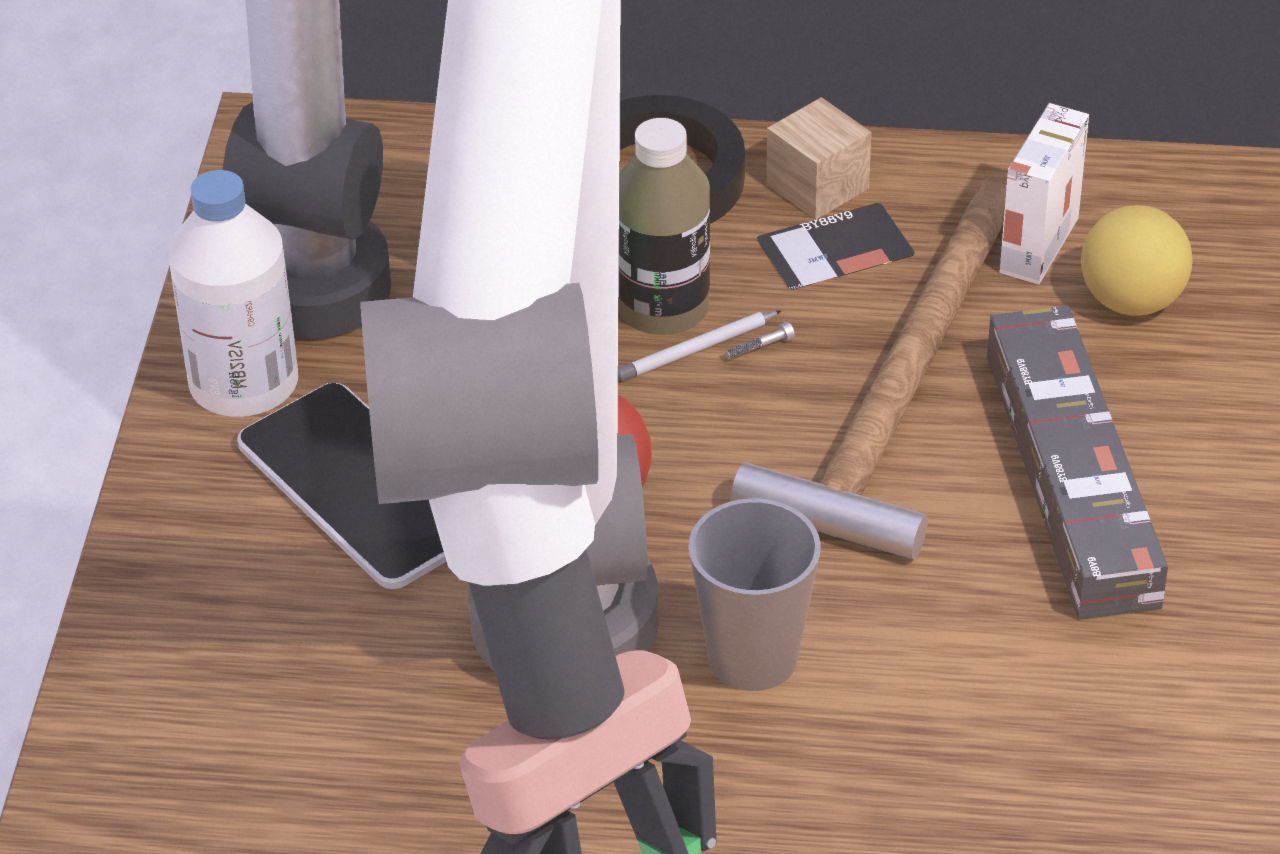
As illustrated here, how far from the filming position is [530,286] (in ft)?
4.165

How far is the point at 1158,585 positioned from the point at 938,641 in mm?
126

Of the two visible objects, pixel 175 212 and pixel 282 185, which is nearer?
pixel 282 185

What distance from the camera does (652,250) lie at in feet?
6.394

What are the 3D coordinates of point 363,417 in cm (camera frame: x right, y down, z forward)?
(-16.3, -0.6, 193.7)

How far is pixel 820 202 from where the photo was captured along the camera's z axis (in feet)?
6.768

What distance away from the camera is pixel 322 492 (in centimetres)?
189.4

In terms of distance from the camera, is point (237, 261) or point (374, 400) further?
point (237, 261)

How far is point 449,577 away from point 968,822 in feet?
1.092

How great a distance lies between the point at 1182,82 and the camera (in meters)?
2.468

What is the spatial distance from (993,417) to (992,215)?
15.7 centimetres

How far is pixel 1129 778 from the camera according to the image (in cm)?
174.5

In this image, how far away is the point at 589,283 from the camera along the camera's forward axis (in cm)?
154.1

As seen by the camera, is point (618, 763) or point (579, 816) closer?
point (618, 763)

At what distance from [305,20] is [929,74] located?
2.452ft

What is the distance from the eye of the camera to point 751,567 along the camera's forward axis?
179.8 cm

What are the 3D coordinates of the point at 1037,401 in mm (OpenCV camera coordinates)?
(230, -15, 1898)
